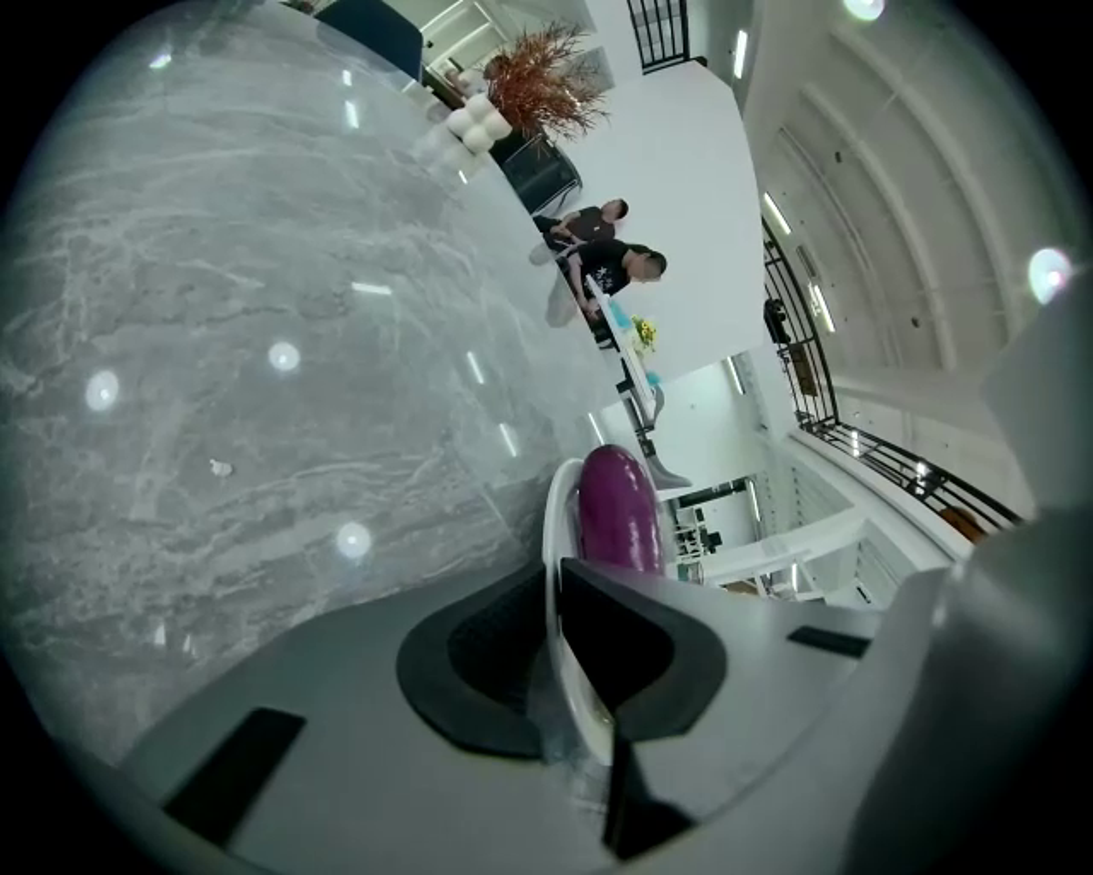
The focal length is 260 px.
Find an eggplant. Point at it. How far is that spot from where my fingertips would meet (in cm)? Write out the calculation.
Where the fingertips would meet: pixel (568, 554), depth ≈ 11.0 cm
Eggplant: pixel (617, 505), depth ≈ 13.5 cm
Forward = object depth - fingertip depth = 13.5 - 11.0 = 2.5 cm
Right of the fingertips ≈ 2.8 cm
Down from the fingertips ≈ -1.6 cm
Distance = √(forward² + right² + down²) = √(2.5² + 2.8² + (-1.6)²) = 4.1 cm
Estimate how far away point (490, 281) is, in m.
0.19
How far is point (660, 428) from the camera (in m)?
5.27
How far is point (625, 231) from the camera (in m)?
2.35
